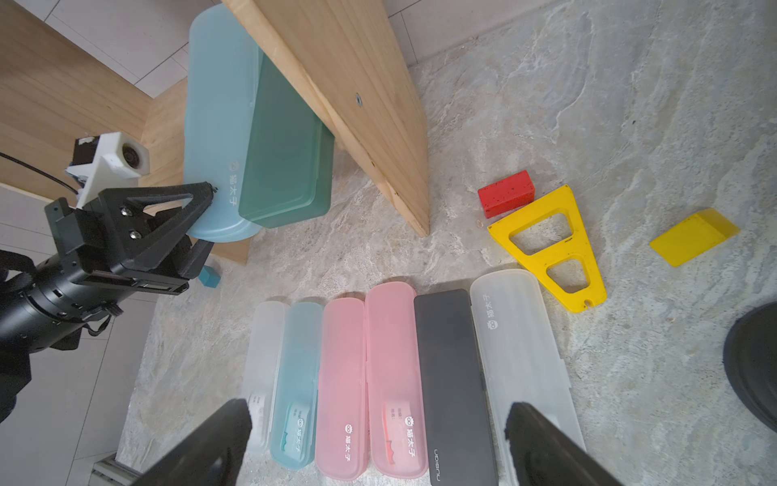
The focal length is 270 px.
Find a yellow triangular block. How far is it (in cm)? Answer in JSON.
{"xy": [559, 201], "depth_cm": 31.8}
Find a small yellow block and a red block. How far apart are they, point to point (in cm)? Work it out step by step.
Small yellow block: pixel (678, 248), depth ≈ 26.2 cm
Red block: pixel (508, 195), depth ≈ 33.2 cm
Gap across the image ≈ 14.4 cm
Depth gap = 33.2 − 26.2 = 7.0 cm
Straight-line distance = √(gap across the image² + depth gap²) = √(14.4² + 7.0²) = 16.0 cm
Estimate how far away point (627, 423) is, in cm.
25.5
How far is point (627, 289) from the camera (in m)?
0.28
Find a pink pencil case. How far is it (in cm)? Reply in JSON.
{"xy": [395, 403], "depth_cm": 34.3}
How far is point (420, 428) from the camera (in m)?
0.32
